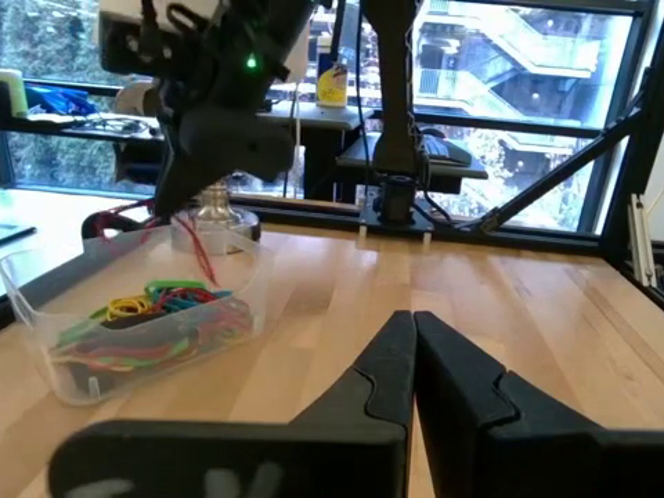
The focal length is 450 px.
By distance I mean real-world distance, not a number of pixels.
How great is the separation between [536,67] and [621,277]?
236.7cm

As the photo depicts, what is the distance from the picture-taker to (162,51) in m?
0.289

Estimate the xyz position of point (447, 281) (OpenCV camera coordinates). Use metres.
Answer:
(0.156, 0.044, 0.596)

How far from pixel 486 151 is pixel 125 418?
266.2 centimetres

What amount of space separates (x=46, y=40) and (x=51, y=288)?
3.111 meters

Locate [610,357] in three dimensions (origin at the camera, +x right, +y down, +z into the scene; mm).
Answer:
(285, 111, 438)

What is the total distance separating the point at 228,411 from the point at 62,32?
130.76 inches

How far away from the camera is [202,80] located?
309 millimetres

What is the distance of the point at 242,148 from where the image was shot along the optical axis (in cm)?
28.3

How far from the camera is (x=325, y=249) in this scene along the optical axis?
676mm

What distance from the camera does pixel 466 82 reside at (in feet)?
8.593

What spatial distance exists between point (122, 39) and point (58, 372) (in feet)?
0.719

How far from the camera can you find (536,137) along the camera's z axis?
263.4 cm

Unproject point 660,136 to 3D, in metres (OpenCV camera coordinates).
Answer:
(0.494, -0.170, 0.641)

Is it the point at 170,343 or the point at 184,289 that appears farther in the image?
the point at 184,289

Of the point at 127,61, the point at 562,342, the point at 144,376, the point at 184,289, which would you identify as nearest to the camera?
the point at 127,61

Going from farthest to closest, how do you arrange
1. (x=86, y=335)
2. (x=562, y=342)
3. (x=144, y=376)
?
(x=562, y=342) > (x=144, y=376) > (x=86, y=335)

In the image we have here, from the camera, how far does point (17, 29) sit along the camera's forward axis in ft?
9.415

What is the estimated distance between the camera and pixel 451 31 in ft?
8.286

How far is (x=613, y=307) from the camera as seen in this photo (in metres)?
0.547

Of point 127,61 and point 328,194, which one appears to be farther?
point 328,194

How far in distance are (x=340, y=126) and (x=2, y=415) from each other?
3.503 ft
